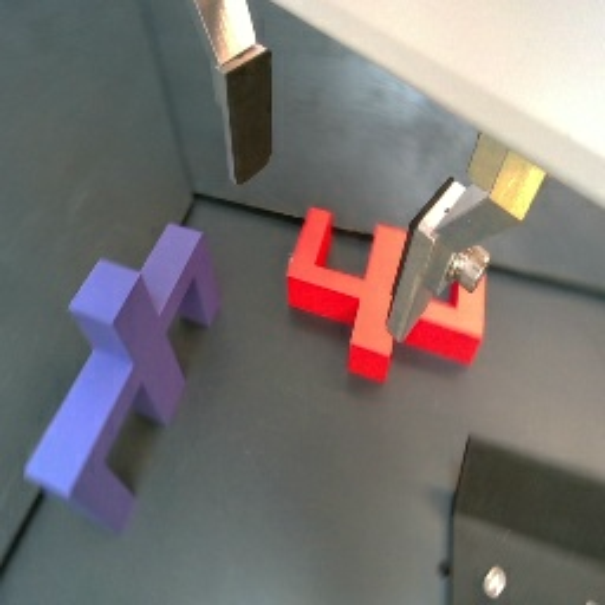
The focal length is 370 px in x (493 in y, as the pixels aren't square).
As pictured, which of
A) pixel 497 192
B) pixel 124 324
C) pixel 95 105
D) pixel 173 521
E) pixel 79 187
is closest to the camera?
pixel 497 192

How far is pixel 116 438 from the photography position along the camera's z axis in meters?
0.281

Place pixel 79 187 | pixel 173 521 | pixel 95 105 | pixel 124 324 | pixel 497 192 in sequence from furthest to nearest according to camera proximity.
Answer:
pixel 95 105 > pixel 79 187 > pixel 173 521 > pixel 124 324 > pixel 497 192

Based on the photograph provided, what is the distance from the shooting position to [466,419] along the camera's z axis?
0.902ft

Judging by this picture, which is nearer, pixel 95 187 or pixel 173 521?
pixel 173 521

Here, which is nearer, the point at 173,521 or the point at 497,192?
the point at 497,192

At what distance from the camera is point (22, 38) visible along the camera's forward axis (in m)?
0.302

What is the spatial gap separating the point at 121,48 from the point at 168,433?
291mm

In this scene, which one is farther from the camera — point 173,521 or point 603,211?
point 603,211

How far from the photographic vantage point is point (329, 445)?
0.271m

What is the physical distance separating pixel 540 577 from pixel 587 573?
2.8 centimetres

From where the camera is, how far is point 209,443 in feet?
0.905

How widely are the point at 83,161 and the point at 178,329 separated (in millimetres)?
137

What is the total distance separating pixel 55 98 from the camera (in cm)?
31.2

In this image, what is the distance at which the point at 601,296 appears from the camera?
0.320 meters

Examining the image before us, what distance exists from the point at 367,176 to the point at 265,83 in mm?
232

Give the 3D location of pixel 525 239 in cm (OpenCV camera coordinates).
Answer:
(20.3, -4.3, 32.2)

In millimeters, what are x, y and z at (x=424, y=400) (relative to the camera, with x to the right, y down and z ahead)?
(99, 55, 284)

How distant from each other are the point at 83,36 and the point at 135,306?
0.242m

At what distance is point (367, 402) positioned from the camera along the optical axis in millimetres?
285

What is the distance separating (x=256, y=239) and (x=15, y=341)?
207 mm

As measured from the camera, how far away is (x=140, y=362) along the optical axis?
9.35 inches

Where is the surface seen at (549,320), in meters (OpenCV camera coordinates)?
(0.216, 0.010, 0.312)
